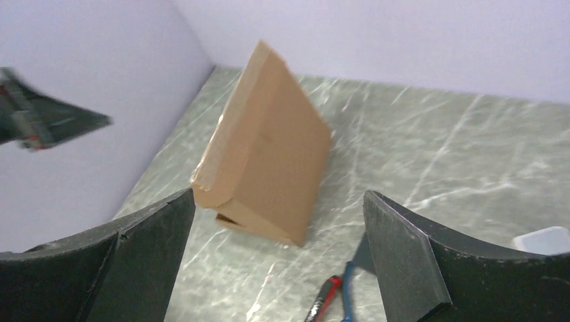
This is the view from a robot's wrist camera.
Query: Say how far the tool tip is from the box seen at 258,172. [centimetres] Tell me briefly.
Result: Roughly 30.4 centimetres.
